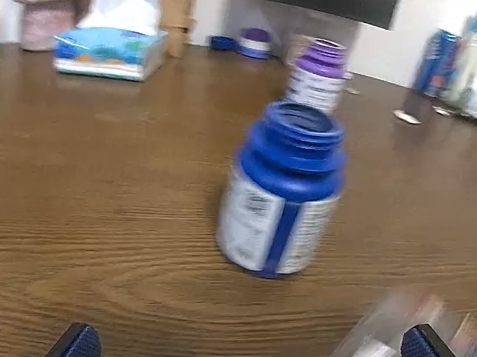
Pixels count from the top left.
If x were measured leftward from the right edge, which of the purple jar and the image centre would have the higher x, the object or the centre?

the centre

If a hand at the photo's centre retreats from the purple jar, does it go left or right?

left

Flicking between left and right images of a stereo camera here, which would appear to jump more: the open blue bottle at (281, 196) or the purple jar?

the open blue bottle

